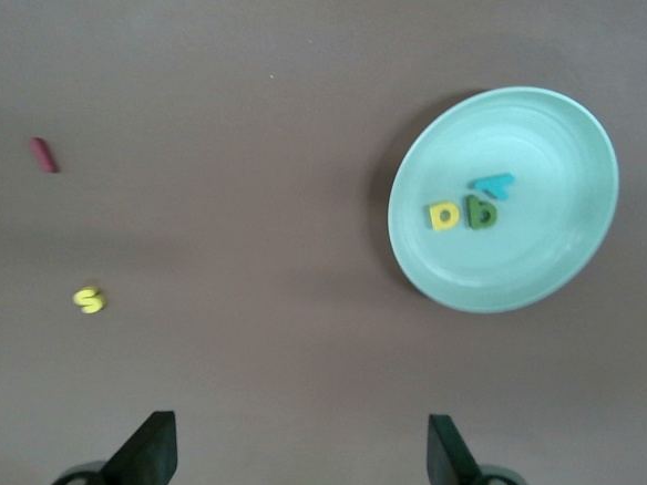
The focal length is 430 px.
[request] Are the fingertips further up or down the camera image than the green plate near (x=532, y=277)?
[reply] down
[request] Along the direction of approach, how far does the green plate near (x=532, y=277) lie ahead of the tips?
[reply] 24.9 cm
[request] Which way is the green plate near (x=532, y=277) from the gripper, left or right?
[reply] right
